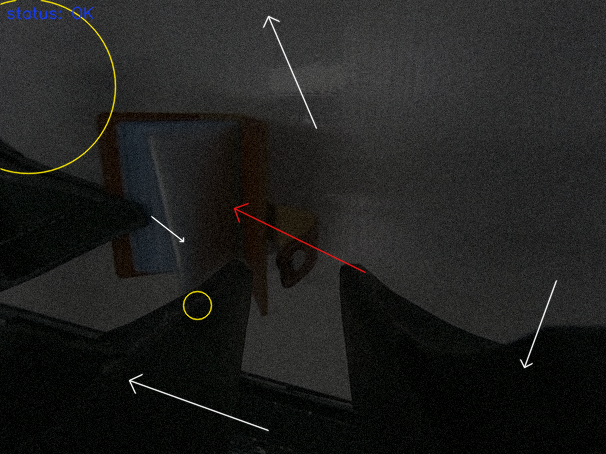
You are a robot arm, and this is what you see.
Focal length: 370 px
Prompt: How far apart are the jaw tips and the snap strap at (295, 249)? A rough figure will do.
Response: It's 2 inches.

